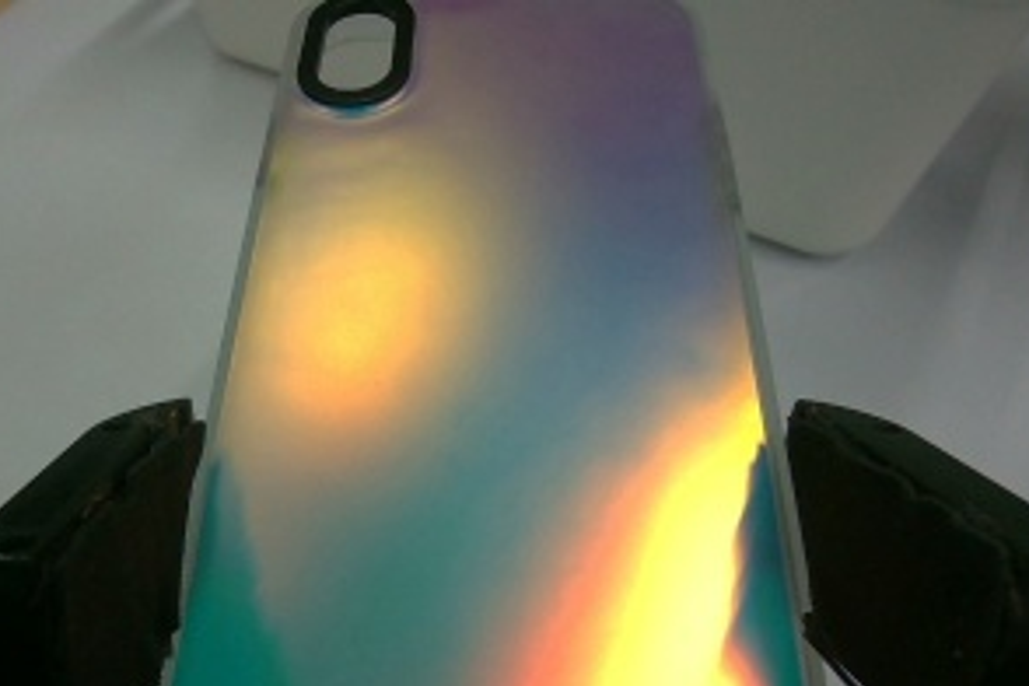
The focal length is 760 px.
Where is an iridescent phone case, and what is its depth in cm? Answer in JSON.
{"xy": [498, 456], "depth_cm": 8.2}
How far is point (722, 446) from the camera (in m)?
0.083
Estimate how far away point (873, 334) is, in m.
0.231
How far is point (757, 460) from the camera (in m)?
0.082
